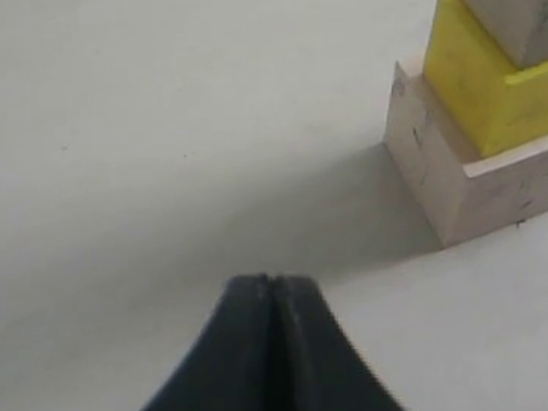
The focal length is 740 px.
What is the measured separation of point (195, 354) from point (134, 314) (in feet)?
1.097

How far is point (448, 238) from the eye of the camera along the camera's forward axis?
0.419 meters

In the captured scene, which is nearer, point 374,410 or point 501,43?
point 374,410

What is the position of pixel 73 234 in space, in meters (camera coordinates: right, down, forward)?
(-0.118, 0.017, 0.444)

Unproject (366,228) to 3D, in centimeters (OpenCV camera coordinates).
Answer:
(5.4, 1.3, 43.7)

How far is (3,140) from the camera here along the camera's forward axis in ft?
1.573

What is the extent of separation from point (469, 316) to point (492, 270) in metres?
0.031

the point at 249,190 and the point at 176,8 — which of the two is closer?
the point at 249,190

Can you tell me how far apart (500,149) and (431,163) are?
4.7cm

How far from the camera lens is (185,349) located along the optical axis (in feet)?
1.334

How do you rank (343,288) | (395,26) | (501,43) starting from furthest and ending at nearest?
(395,26) > (343,288) > (501,43)

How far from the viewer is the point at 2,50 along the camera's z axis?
518mm

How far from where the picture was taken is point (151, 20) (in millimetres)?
527

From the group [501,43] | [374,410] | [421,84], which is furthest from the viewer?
[421,84]

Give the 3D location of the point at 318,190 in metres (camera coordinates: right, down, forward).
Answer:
(0.027, -0.009, 0.451)

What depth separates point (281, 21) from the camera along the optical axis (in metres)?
0.520

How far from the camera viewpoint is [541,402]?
1.266ft

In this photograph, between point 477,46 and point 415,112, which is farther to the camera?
point 415,112

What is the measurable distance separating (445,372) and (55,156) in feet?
0.870

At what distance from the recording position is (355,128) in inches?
18.60

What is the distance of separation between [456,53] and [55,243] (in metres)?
0.251

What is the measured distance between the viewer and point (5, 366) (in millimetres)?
407

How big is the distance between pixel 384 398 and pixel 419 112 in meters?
0.323
